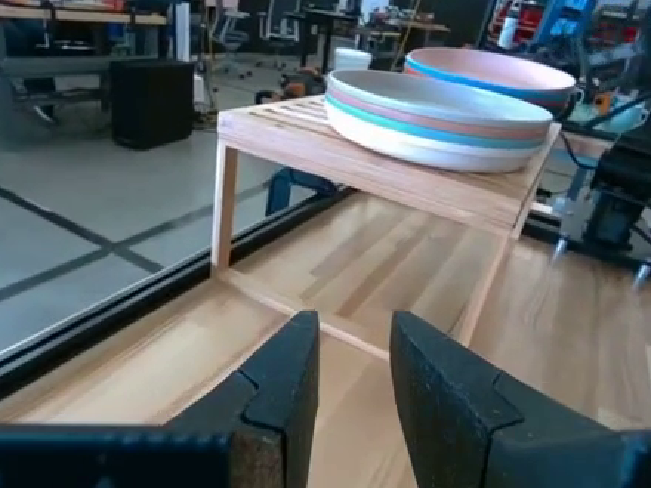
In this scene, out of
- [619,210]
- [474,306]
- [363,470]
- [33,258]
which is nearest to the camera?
[363,470]

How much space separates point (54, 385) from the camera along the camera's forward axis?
32.8 cm

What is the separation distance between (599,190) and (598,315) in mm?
220

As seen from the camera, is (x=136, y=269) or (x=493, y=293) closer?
(x=493, y=293)

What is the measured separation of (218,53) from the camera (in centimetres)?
467.6

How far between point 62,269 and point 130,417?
76.24 inches

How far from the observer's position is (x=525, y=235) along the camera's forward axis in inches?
28.59

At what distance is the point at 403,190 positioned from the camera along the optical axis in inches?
13.88

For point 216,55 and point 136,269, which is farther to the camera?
point 216,55

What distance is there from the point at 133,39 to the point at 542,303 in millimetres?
4035

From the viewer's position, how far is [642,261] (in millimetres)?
654

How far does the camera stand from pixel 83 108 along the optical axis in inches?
149.50

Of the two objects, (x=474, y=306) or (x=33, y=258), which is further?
(x=33, y=258)

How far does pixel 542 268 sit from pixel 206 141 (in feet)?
11.964

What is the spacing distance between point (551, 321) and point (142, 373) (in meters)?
0.411

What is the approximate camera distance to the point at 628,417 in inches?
15.50

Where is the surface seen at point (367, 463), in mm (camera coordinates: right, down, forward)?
(28, 145, 314)

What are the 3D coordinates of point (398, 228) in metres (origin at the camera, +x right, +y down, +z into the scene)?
(0.101, -0.021, 0.670)

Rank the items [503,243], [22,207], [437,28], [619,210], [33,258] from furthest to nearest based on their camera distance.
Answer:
[437,28] > [22,207] > [33,258] > [619,210] > [503,243]

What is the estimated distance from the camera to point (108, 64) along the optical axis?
338.3cm

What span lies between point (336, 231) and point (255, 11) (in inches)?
182.01

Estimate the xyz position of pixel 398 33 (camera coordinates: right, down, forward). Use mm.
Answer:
(688, -1986, 4535)

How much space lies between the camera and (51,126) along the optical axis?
3567 mm
